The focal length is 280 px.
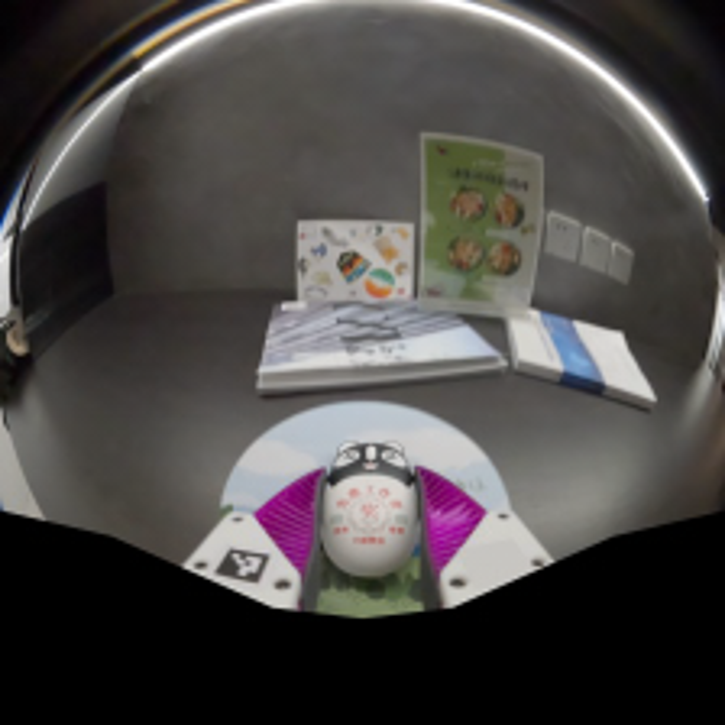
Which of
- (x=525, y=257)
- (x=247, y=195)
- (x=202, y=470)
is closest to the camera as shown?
(x=202, y=470)

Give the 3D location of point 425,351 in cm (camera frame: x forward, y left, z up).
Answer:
(35.4, -7.9, 1.3)

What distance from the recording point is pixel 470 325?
0.462m

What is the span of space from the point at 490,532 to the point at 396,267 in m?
0.477

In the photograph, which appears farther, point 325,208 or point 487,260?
point 325,208

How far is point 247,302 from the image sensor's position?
1.684 feet

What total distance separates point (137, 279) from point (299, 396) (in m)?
0.707

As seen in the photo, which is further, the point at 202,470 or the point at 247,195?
the point at 247,195

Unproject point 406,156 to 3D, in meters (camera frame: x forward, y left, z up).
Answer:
(0.408, -0.078, 0.369)

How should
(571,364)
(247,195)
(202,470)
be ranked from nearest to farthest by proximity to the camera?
(202,470) < (571,364) < (247,195)

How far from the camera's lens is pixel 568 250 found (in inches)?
17.29

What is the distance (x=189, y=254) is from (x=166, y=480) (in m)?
0.563

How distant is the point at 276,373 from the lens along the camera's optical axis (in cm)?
29.0

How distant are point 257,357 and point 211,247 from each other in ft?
1.204

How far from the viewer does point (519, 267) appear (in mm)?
416

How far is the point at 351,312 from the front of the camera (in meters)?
0.451

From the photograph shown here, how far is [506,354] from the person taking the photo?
0.385 metres

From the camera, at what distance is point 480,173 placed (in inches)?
13.57

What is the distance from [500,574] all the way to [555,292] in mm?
611

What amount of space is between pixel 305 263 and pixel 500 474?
0.442m

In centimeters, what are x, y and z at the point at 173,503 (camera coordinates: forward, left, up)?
(16.5, 15.2, -11.3)

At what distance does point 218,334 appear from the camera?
1.325 ft

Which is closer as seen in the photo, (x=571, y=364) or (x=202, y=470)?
(x=202, y=470)
